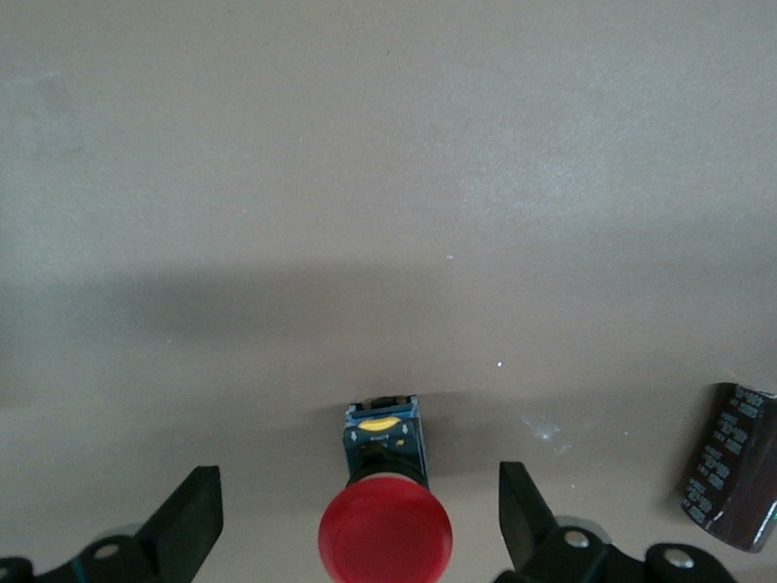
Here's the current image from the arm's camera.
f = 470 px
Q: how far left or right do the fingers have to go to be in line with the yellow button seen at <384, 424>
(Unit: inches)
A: 0.3 inches to the right
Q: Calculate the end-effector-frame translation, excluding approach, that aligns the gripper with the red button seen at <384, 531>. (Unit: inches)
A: 0.3 inches to the right; 0.1 inches down
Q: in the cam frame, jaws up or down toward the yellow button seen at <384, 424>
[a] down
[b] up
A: b
